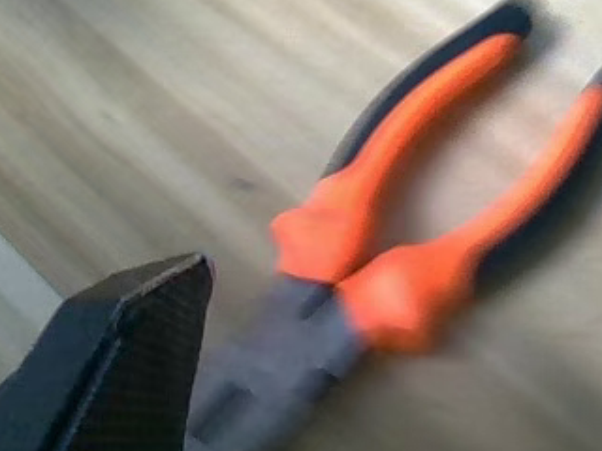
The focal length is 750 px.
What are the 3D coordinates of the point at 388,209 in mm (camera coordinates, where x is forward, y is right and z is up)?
(176, 21, 4)

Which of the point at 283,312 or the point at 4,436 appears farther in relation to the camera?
the point at 283,312

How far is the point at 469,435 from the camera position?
0.154 metres

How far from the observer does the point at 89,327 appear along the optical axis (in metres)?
0.076

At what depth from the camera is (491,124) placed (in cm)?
18.2

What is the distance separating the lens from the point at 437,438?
15.4 cm

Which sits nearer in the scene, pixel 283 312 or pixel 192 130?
pixel 283 312

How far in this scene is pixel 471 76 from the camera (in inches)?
7.18

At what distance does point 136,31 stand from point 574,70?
0.396 feet

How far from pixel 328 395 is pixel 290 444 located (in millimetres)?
13

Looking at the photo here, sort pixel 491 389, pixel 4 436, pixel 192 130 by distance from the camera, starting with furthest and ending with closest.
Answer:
pixel 192 130 → pixel 491 389 → pixel 4 436

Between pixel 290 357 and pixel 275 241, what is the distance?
33mm

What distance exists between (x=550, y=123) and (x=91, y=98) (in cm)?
12.1

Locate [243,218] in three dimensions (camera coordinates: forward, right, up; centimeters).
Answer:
(18.2, -1.3, 0.2)

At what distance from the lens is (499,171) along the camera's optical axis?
17.5 centimetres

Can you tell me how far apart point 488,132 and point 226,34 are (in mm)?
78

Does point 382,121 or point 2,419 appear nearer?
point 2,419

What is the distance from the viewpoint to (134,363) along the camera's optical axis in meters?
0.077

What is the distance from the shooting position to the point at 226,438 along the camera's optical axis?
0.506 feet

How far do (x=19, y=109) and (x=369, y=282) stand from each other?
0.359 ft

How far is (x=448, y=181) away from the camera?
17.7cm

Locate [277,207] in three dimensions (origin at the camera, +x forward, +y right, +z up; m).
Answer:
(0.181, -0.005, 0.004)

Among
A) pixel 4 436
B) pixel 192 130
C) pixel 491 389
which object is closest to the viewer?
pixel 4 436
